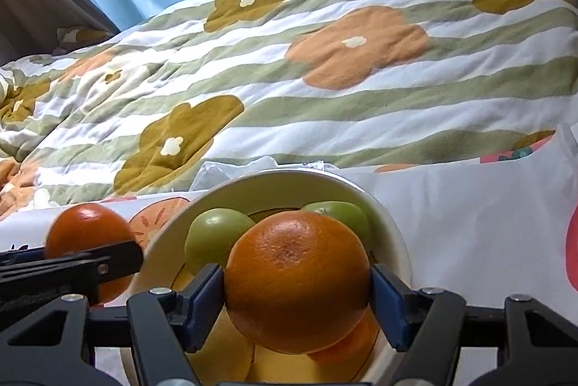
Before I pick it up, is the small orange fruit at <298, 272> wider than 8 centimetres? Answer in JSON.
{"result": false}
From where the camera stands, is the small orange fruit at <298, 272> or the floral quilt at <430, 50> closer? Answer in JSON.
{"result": "small orange fruit"}
